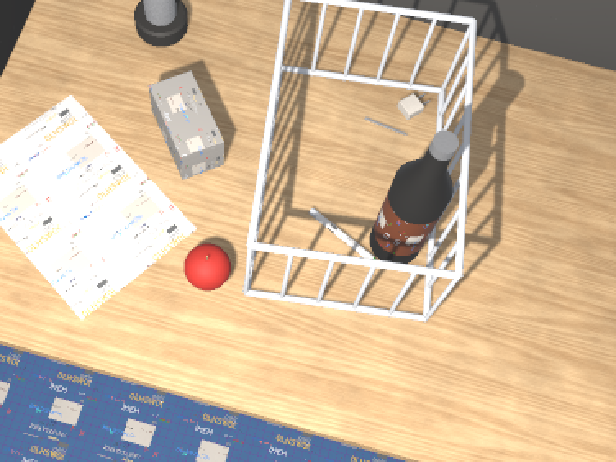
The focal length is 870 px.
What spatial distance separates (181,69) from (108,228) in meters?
0.288

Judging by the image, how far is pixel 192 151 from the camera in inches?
47.91

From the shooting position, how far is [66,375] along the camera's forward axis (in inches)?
75.24

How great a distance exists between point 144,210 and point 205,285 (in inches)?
6.43

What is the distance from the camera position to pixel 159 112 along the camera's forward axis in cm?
124.4

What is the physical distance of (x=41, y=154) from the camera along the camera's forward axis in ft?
4.177

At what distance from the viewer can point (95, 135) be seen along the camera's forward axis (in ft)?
4.246

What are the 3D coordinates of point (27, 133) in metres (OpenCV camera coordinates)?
(-0.423, -0.147, 1.284)

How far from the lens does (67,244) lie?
122.2 centimetres

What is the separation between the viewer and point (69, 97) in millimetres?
1315

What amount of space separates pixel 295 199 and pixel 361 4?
0.291 m

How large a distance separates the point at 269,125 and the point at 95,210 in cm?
31.0

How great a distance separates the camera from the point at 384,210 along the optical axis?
1.161 m

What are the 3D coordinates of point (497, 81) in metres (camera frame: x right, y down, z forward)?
(0.299, -0.237, 1.399)

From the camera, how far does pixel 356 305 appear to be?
1201 millimetres

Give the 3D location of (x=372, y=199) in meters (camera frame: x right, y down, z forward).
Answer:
(0.096, -0.047, 1.298)

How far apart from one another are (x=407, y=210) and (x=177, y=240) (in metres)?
0.347
